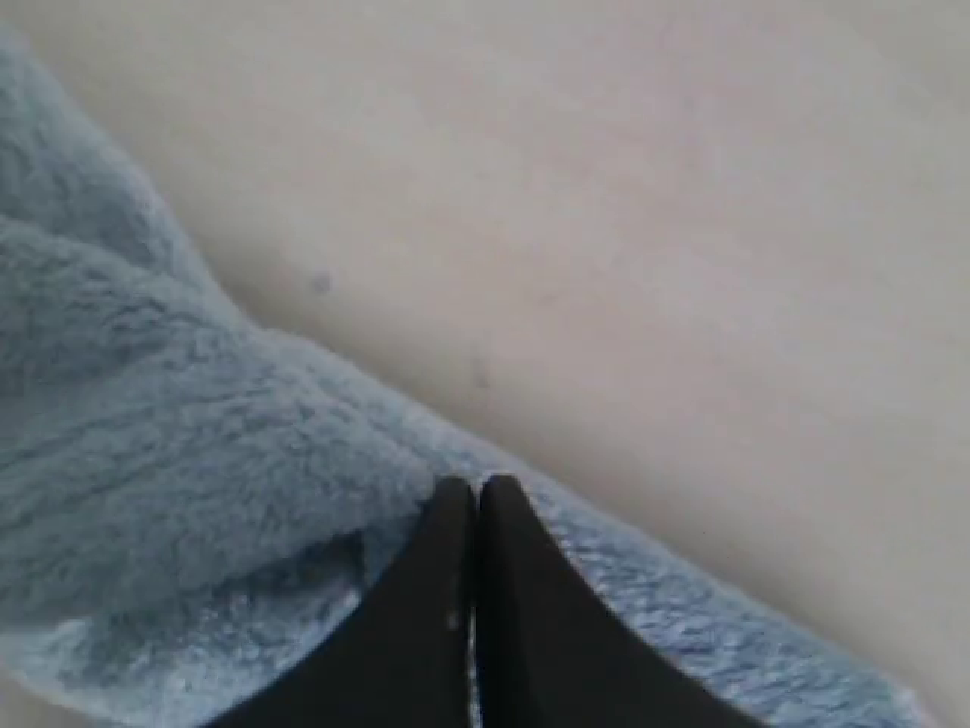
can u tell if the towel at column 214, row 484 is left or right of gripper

left

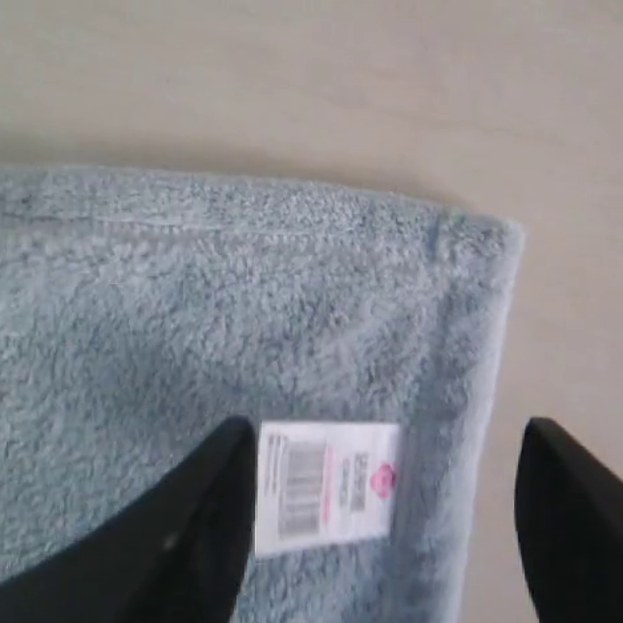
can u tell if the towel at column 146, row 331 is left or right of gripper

left

